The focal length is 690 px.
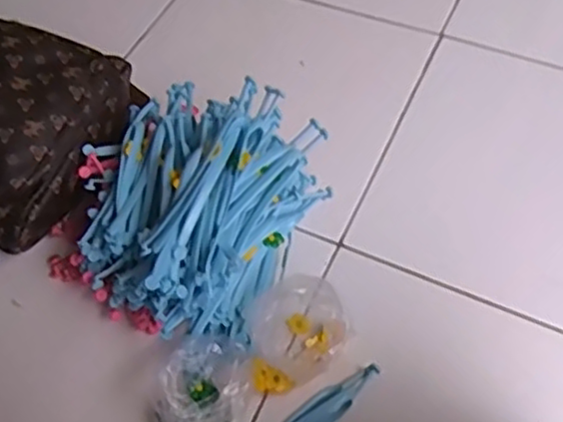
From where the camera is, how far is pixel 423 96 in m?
0.93

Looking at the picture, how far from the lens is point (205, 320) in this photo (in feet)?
2.22

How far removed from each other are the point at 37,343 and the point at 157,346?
134 millimetres

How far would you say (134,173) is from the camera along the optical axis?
0.72m

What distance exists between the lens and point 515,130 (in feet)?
3.00

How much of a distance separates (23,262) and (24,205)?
79 millimetres

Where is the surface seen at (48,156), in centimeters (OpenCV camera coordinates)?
(-25.0, -5.9, 71.3)

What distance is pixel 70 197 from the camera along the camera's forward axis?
0.75 meters

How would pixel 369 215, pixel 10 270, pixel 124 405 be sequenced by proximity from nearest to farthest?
pixel 124 405 < pixel 10 270 < pixel 369 215

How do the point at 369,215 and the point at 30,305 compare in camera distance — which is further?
the point at 369,215

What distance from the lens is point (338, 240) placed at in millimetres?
803

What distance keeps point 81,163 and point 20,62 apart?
0.13 m

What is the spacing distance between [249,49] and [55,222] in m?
0.40

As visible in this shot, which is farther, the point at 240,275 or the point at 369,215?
the point at 369,215

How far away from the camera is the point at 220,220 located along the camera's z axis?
2.169 feet

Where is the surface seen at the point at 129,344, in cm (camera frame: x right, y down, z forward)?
(-16.1, 14.1, 71.0)

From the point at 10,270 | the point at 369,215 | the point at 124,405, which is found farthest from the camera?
the point at 369,215

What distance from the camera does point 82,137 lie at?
73.9 cm

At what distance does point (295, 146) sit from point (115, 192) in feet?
0.64

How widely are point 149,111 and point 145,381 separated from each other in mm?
296

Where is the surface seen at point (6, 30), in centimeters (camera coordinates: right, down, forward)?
(-31.4, -20.7, 75.5)

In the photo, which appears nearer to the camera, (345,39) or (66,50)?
(66,50)

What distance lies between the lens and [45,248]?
763mm
